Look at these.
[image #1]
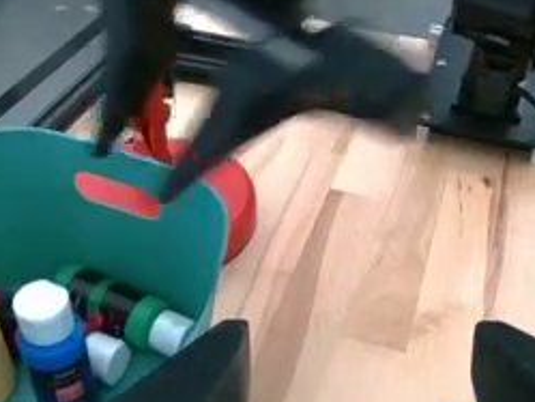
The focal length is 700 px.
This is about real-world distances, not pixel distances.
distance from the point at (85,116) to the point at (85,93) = 3 cm
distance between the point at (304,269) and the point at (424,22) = 246 cm
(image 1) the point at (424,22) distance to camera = 278 cm
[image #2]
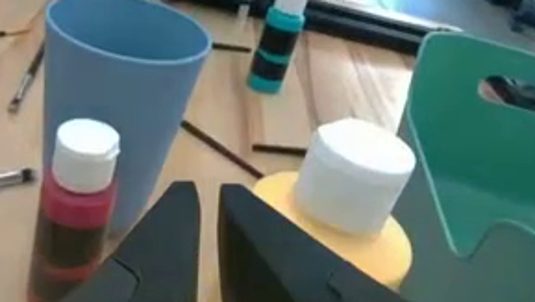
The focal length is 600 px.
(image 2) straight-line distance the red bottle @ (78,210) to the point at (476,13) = 489 cm
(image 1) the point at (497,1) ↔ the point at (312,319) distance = 30 cm
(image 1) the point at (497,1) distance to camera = 56 cm
